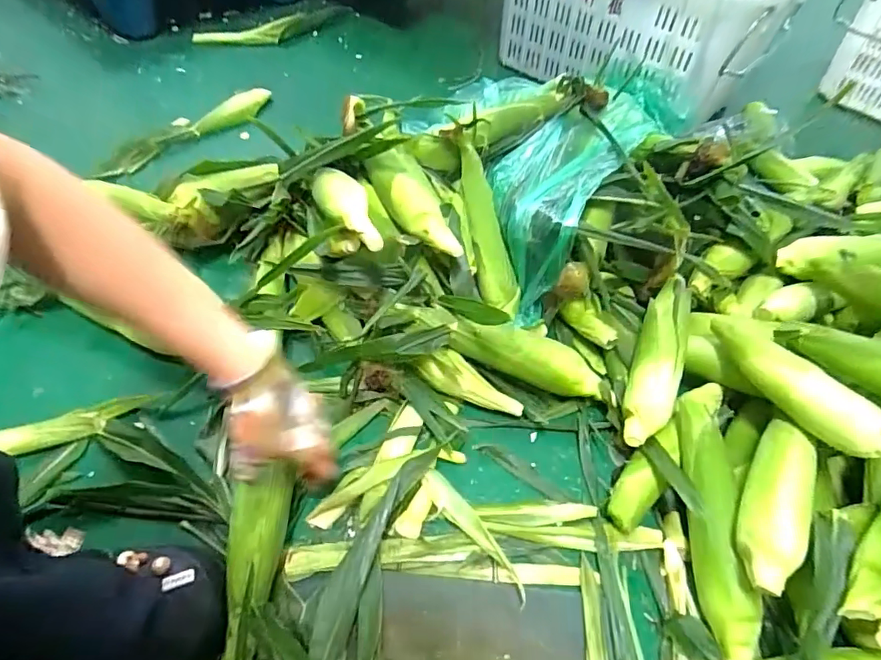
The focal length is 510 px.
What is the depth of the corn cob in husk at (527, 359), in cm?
61.6
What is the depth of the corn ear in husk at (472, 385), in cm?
61.3
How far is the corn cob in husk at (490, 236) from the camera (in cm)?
70.8
